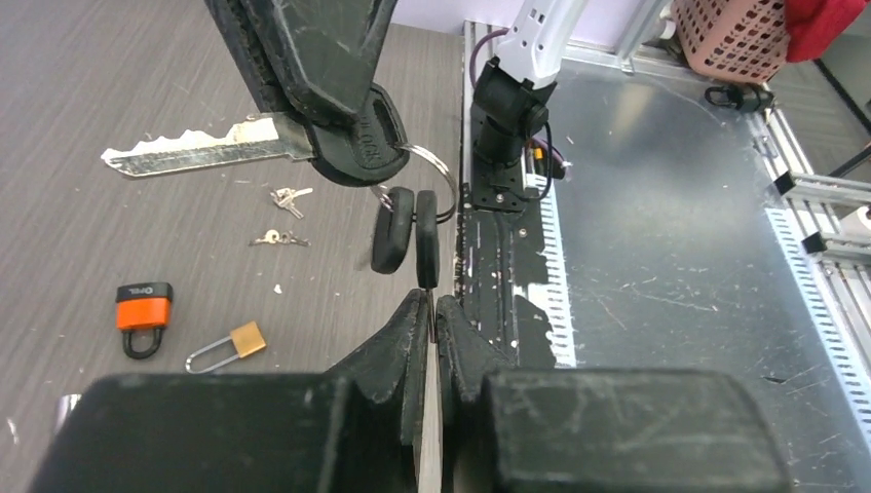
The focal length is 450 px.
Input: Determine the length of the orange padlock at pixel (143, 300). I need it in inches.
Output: 3 in
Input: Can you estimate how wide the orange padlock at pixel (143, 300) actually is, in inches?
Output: 2 in
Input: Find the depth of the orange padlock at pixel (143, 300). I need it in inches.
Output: 17 in
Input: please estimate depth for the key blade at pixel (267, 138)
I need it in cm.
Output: 7 cm
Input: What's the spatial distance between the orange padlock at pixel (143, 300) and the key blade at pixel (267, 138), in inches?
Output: 17 in
